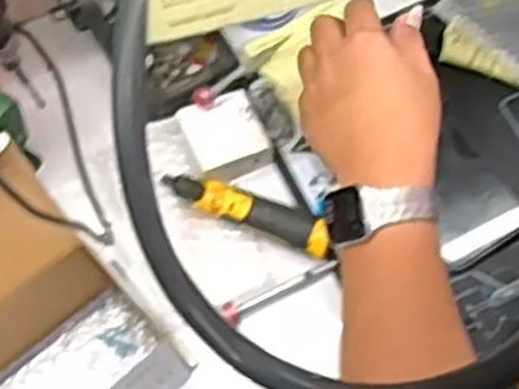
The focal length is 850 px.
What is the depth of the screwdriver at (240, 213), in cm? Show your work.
Edge pixels: (164, 176), (331, 244)
True size parallel to the image plane: about 14.3 cm
Apparent size = sqrt((331 - 164)^2 + (244 - 176)^2) = 180 px
Depth = focal length * true size / apparent size = 850 * 14.3 / 180 = 67.5 cm
